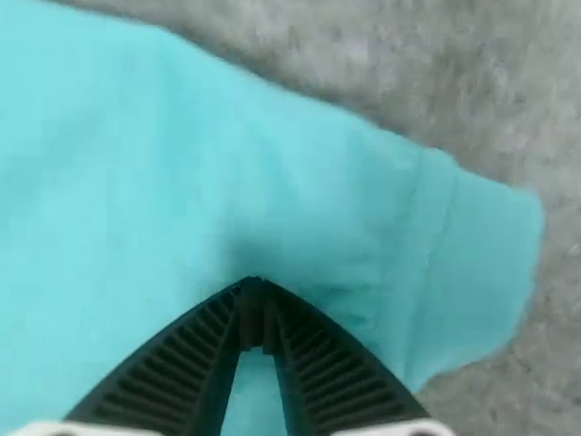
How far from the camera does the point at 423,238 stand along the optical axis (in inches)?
5.07

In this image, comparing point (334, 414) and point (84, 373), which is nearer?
point (334, 414)

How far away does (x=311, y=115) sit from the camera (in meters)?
0.125

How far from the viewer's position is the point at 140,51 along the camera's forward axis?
0.401 feet

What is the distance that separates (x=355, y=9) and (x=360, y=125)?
35 millimetres

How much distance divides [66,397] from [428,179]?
0.118 metres

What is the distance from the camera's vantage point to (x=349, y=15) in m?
0.132

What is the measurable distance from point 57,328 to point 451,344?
0.365 feet

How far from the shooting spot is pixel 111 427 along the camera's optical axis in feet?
0.252

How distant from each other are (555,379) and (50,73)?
0.176 meters

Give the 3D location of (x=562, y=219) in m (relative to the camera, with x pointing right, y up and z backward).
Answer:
(0.085, 0.000, -0.142)

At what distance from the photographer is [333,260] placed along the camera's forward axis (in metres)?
0.129

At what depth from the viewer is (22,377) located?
0.125 meters

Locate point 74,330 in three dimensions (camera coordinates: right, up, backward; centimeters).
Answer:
(-6.0, -3.1, -12.7)

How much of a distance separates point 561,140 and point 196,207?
4.50 inches

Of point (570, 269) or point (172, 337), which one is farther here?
point (570, 269)

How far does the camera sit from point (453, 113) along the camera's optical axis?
0.449ft

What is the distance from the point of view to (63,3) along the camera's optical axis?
4.90 inches

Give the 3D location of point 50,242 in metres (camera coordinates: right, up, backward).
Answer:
(-0.066, -0.007, -0.125)

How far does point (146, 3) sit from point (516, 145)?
0.117 meters

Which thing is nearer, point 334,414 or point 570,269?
point 334,414
